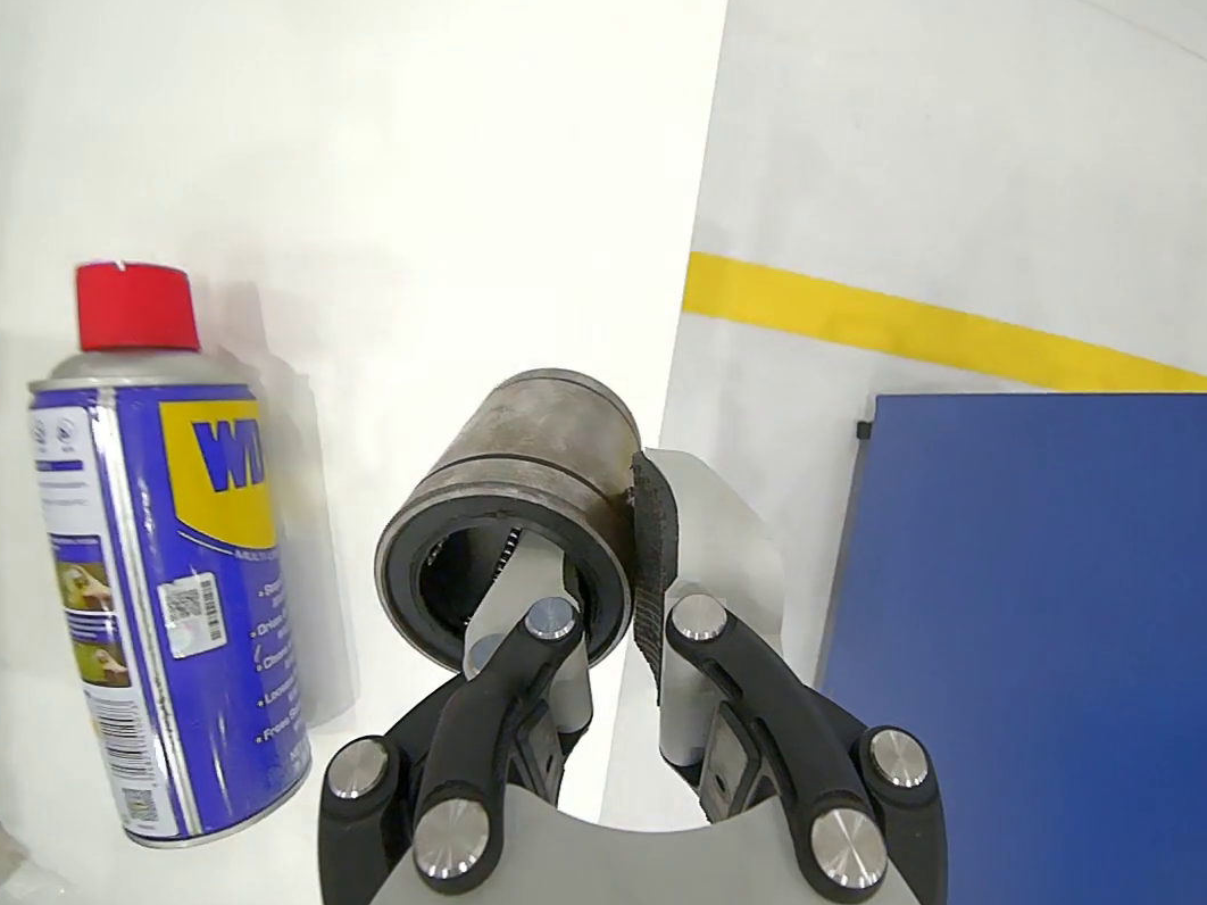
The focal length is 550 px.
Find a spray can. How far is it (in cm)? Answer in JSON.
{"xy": [167, 590], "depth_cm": 16.5}
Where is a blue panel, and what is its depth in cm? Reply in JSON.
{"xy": [1112, 685], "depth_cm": 45.9}
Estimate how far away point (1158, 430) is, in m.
0.446
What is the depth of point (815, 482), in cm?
97.8
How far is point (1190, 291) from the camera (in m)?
1.022
